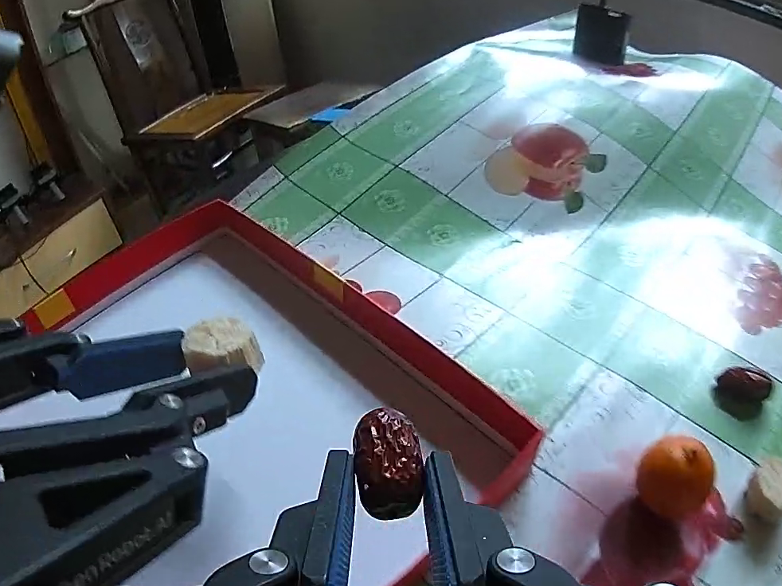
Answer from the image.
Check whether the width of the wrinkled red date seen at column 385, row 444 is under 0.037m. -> Yep.
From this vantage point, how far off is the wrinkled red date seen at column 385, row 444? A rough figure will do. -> About 12cm from the camera.
